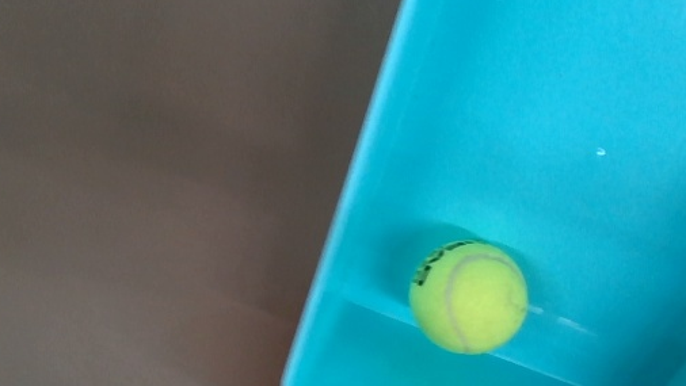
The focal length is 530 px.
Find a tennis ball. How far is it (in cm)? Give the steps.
Position in the image: (469, 293)
Opposite edges: (410, 297), (526, 297)
Span in the image = 526 - 410 = 116 px
Actual span ≈ 6.0 cm
Depth = focal length · actual span / span in the image = 530 · 6.0 / 116 = 27.4 cm
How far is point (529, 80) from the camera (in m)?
0.271
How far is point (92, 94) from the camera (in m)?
0.343
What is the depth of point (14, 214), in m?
0.405
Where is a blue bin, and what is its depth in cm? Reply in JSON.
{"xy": [553, 119], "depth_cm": 27.6}
